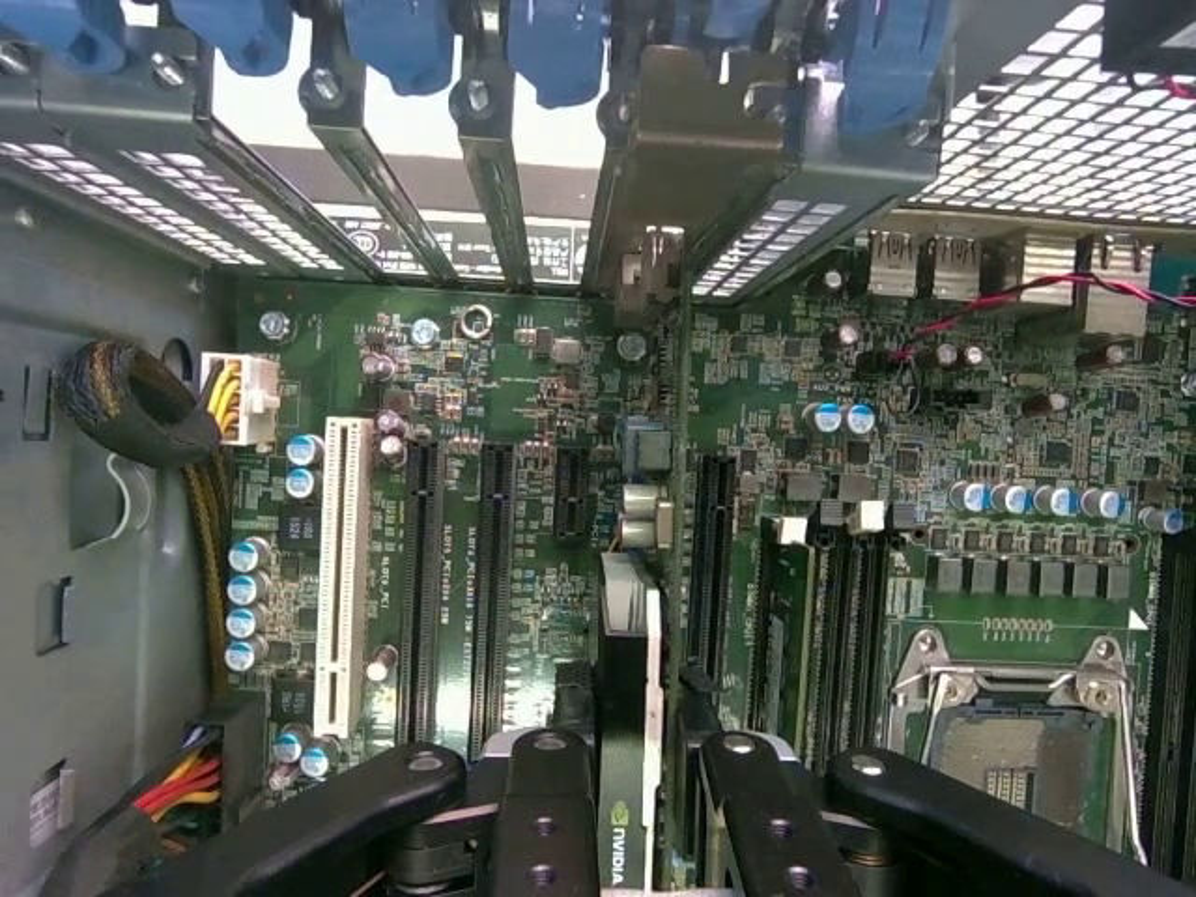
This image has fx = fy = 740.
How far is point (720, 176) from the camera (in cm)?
10.8
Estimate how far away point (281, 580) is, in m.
0.205
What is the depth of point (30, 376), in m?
0.137
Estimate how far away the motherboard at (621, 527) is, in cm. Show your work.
True span ≈ 27.4 cm
Edge pixels: (237, 503), (1164, 561)
Span in the image = √((1164 - 237)² + (561 - 503)²) = 929 px
Depth = focal length × true span / span in the image = 740 × 27.4 / 929 = 21.8 cm
